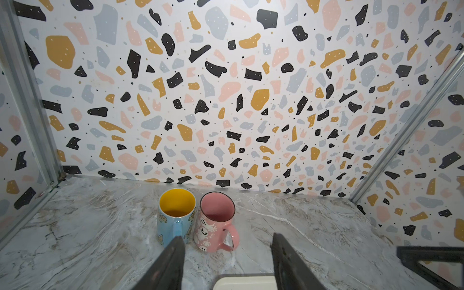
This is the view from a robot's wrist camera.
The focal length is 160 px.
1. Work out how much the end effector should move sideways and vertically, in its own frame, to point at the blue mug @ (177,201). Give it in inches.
The alignment correction needed for the blue mug @ (177,201) in the end effector's frame is 5.0 inches left and 8.0 inches down.
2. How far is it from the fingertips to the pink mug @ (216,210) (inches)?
approx 13.7 inches
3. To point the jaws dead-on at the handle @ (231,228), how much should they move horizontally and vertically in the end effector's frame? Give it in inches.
To line the gripper up with the handle @ (231,228) in its own frame, it should move 0.3 inches right and 8.3 inches down.
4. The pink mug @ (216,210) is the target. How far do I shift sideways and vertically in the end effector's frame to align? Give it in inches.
The gripper should go 1.1 inches left and 9.2 inches down.
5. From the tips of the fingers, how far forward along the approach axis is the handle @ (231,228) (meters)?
Estimated 0.186 meters.
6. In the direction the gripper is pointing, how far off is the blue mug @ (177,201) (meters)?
Estimated 0.257 meters.
